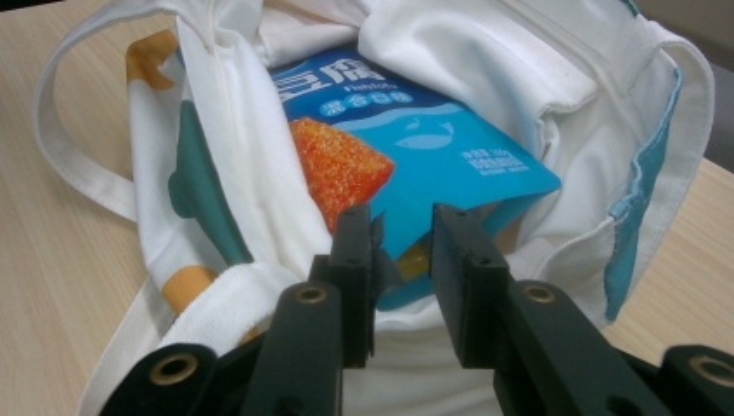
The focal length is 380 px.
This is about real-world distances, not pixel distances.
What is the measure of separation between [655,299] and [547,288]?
24.5cm

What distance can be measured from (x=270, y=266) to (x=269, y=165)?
0.244 ft

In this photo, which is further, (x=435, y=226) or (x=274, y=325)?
(x=435, y=226)

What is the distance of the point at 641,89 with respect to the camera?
0.566 feet

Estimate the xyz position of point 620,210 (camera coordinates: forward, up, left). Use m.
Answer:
(0.113, -0.001, -0.077)

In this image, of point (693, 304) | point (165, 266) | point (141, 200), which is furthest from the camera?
point (693, 304)

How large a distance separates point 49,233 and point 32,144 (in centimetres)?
9.3

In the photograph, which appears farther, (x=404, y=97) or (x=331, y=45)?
(x=331, y=45)

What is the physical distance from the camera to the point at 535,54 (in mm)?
215

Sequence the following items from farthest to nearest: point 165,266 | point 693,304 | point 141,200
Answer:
1. point 693,304
2. point 141,200
3. point 165,266

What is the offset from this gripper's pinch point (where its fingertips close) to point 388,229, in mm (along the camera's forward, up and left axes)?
(39, -2, 0)

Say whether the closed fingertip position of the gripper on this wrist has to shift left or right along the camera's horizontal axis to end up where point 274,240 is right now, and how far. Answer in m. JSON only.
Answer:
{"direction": "left", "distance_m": 0.046}

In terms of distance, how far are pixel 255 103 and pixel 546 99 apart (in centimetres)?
14.9

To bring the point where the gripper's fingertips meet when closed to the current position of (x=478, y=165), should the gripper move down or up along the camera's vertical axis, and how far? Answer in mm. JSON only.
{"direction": "up", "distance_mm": 26}

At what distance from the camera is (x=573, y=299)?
0.13 m

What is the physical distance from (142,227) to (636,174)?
0.21 metres

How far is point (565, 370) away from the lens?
2.01 inches

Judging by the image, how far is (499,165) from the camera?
0.18 m

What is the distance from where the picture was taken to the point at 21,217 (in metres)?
0.24

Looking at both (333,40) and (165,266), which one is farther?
(333,40)

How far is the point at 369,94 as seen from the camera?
0.22m

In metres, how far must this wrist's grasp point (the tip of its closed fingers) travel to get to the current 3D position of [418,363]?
0.06

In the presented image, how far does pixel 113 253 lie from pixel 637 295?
343mm

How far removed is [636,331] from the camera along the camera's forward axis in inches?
9.24

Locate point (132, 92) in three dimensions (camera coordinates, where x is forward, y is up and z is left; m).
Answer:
(0.225, 0.069, 0.141)

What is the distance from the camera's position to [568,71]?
21.0cm

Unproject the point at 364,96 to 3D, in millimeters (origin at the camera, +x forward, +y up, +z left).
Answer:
(220, 65, 1)
